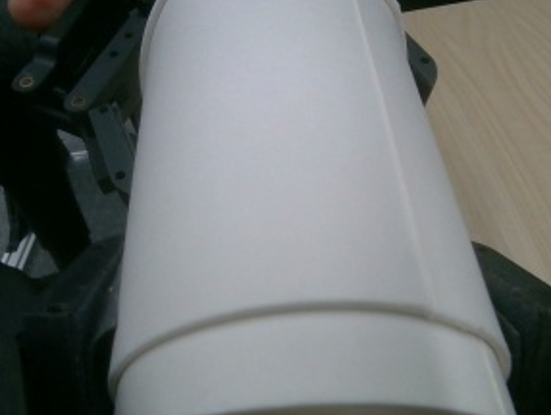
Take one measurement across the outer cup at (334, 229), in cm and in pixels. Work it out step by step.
Physical span ~ 5.8 cm
Edge pixels: (128, 229), (465, 229)
Span in pixels = 465 - 128 = 337 px
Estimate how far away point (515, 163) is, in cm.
26.9
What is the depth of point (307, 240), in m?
0.058
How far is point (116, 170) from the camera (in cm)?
12.3
